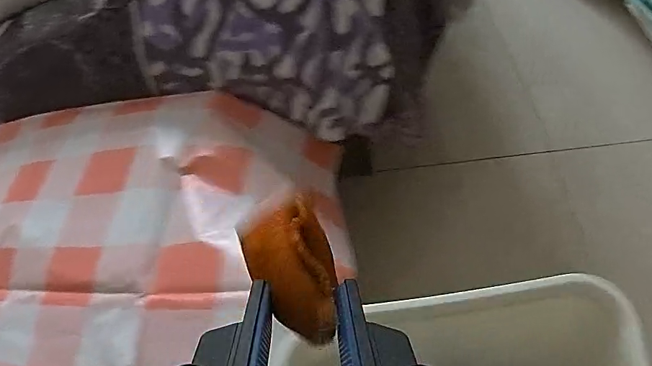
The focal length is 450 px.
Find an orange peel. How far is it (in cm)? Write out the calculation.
Pixel: (293, 270)
Endpoints: (271, 209), (319, 345)
Apparent size = √((319 - 271)² + (345 - 209)²) = 144 px
Real size ≈ 4.0 cm
Depth = focal length × real size / apparent size = 450 × 4.0 / 144 = 12.5 cm
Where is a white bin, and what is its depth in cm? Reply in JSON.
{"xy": [617, 335], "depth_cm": 21.3}
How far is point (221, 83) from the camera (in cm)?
46.7
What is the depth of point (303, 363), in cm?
25.7
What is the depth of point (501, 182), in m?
0.593
